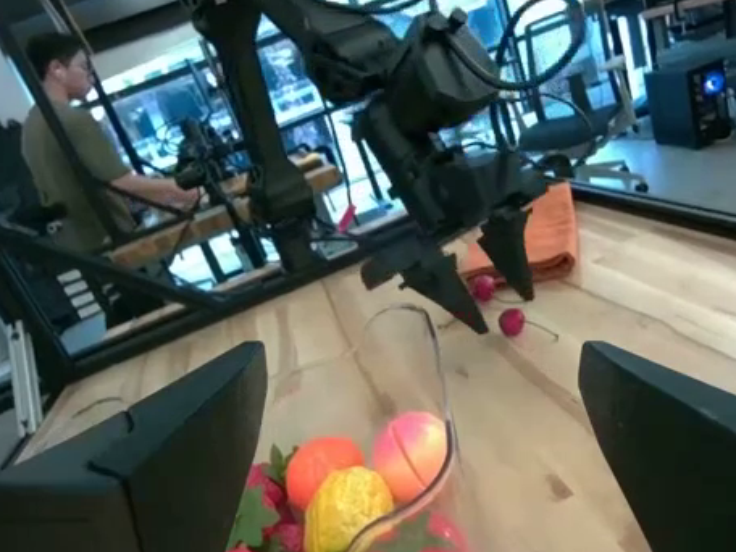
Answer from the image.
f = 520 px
- need distance the surface at (659, 506) to the surface at (701, 228)
Give it in centimetres.
- 50.1 centimeters.
- How far does the surface at (265, 104) sit from the surface at (54, 354)? Give it in centimetres.
- 43.5 centimeters.
- What is the distance between the camera and the surface at (393, 252)? Give it in centimetres.
- 39.1 centimeters.
